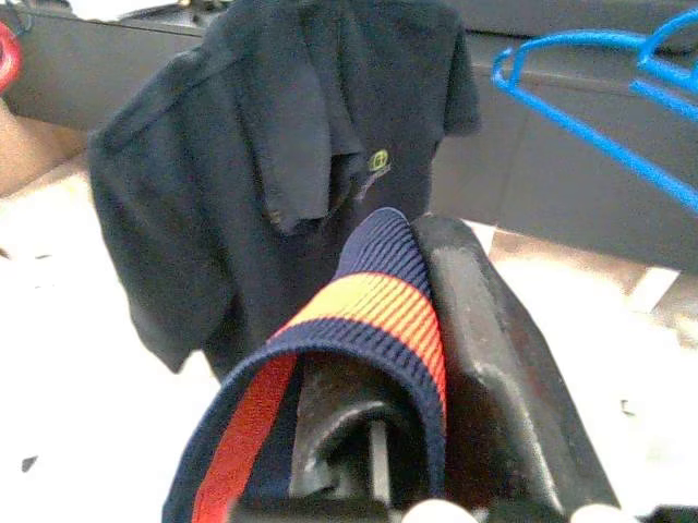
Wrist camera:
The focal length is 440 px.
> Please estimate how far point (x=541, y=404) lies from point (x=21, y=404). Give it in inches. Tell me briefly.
About 45.0 inches, straight-line.
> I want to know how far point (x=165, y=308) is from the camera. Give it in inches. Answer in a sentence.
I'd say 16.3 inches.
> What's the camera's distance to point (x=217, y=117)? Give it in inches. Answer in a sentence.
It's 12.9 inches away.
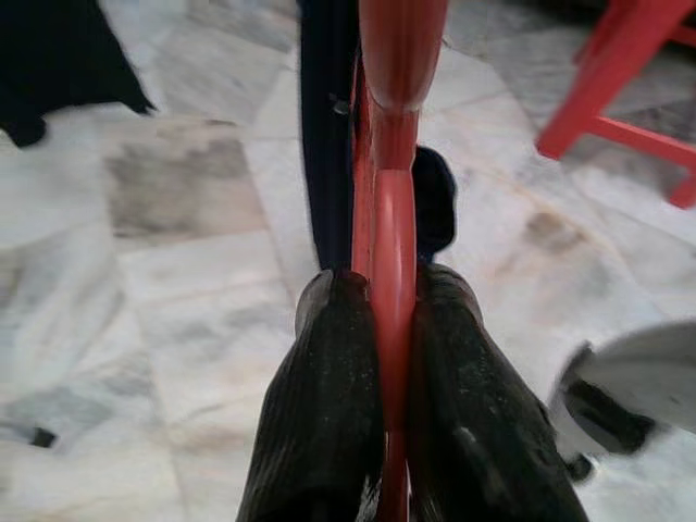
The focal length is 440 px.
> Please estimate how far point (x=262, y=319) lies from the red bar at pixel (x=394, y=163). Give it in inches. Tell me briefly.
About 30.7 inches, straight-line.
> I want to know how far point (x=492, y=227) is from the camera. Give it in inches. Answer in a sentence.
I'd say 35.8 inches.
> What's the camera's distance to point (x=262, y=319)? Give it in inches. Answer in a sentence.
It's 32.9 inches away.
